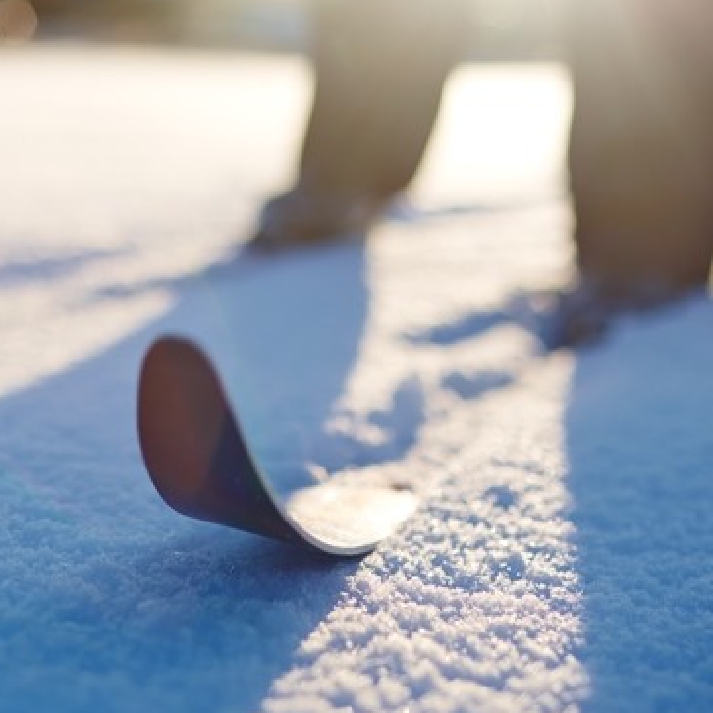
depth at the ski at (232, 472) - 24 in
